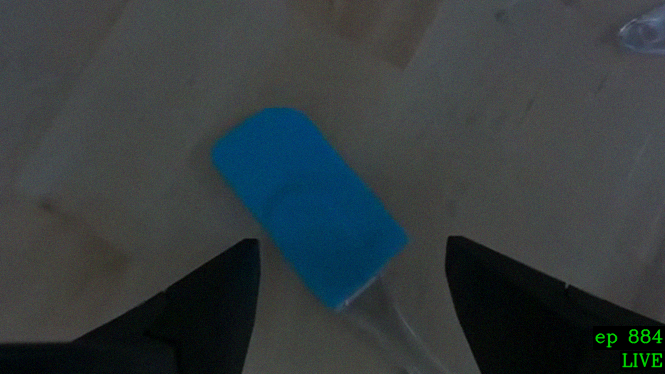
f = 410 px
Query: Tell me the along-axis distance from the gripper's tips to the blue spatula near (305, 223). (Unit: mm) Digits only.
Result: 12
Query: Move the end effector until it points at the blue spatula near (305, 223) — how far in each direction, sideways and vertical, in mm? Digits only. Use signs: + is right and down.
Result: -16, -5
